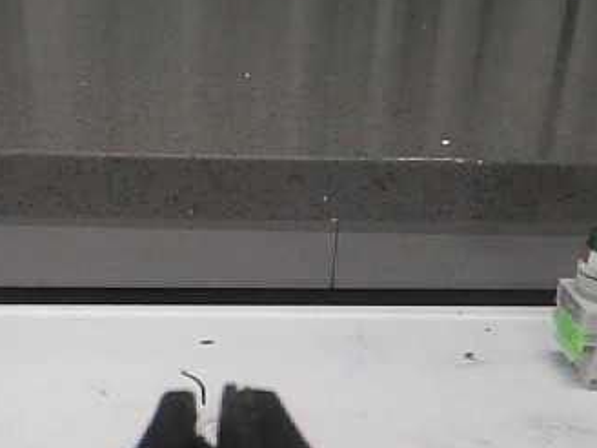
closest to cam between pixel (475, 394) and pixel (439, 135)? pixel (475, 394)
Depth of pixel (10, 175) from the viewer in centimetres? 49.0
What's the depth to pixel (528, 417) in centimetres? 45.4
